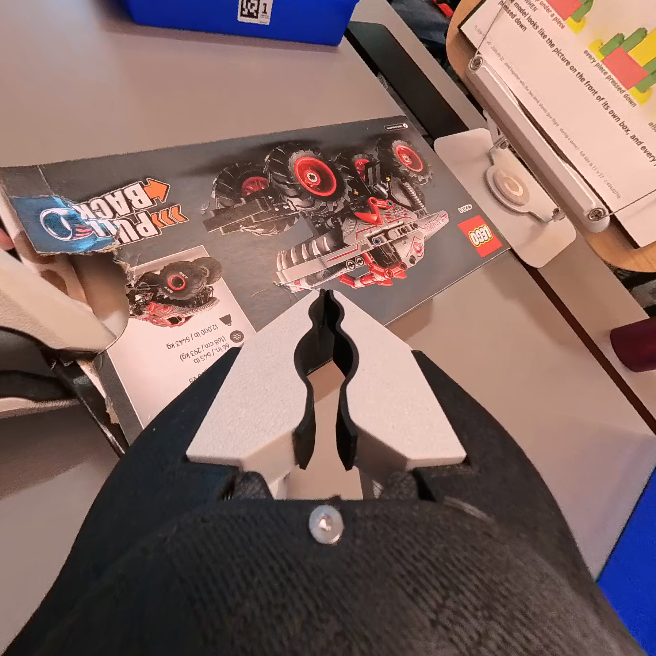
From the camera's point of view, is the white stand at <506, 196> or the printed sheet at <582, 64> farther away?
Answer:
The white stand.
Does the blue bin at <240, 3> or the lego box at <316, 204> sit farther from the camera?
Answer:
The blue bin.
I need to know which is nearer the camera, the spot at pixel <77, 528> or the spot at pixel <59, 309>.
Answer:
The spot at pixel <59, 309>.
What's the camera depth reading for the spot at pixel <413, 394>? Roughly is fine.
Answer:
8 centimeters.
